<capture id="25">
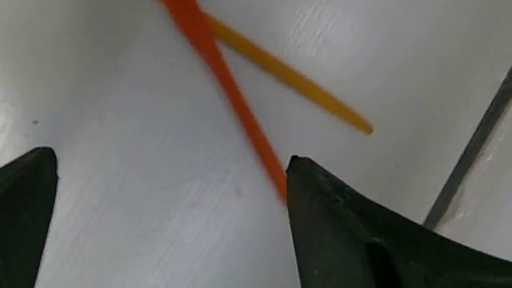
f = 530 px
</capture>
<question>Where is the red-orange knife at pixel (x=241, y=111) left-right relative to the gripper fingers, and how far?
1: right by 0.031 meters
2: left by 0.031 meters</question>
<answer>1</answer>
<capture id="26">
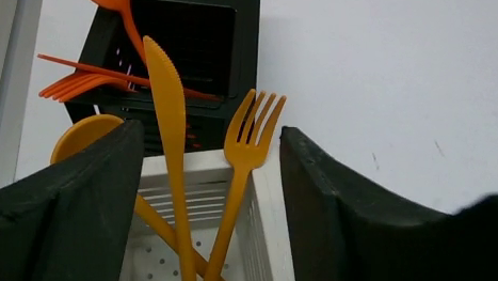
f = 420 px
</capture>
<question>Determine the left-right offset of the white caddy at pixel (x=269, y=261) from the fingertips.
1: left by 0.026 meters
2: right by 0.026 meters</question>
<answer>2</answer>
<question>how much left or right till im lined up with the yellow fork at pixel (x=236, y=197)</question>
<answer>right by 0.011 meters</answer>
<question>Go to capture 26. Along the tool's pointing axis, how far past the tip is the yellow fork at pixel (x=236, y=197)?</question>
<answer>0.010 meters</answer>
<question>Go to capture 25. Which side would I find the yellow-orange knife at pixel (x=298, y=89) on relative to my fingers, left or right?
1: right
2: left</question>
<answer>1</answer>
